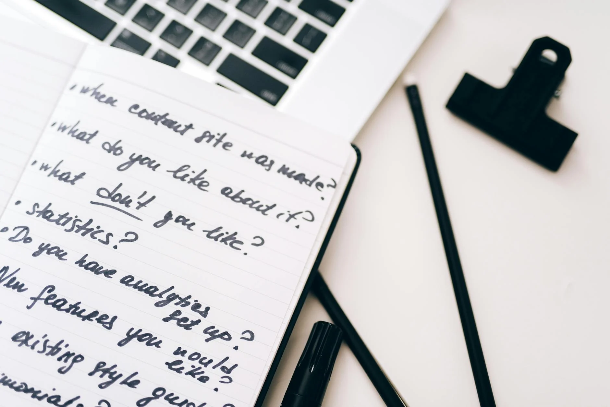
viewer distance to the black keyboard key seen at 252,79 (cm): 30
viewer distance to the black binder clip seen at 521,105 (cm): 32
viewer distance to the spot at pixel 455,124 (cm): 33
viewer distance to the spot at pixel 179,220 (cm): 26
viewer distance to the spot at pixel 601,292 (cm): 30
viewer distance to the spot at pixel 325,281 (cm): 29
